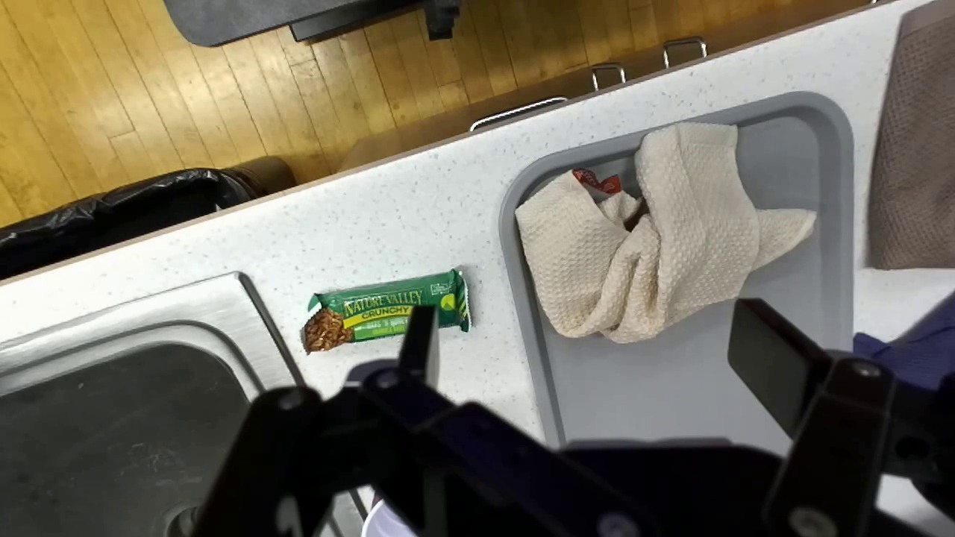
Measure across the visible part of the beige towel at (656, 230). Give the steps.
Real span ~ 18.2 cm
Edge pixels: (535, 290), (743, 189)
Span in pixels = sqrt((743 - 535)**2 + (290 - 189)**2) = 231 px
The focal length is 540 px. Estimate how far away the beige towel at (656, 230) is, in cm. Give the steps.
Depth = focal length * real span / span in pixels = 540 * 18.2 / 231 = 42.5 cm
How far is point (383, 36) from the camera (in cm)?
120.0
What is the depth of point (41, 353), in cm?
42.6
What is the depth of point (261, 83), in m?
1.191
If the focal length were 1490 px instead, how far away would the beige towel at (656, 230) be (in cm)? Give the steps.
Depth = focal length * real span / span in pixels = 1490 * 18.2 / 231 = 117.4 cm
